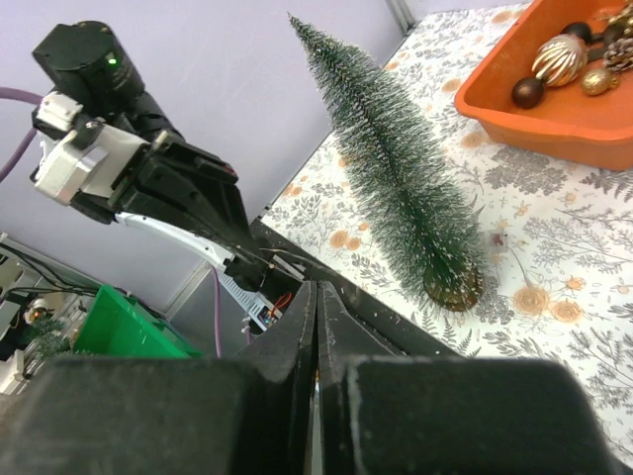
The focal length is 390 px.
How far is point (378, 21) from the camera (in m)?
1.032
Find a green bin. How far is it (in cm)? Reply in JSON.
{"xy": [120, 329], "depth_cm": 78.1}
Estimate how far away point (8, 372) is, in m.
0.705
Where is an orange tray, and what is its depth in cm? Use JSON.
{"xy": [546, 133], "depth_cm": 48.5}
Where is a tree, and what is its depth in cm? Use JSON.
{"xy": [425, 230], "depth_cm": 44.9}
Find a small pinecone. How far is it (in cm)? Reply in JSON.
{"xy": [618, 56], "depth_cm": 57.1}
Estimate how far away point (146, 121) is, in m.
0.352
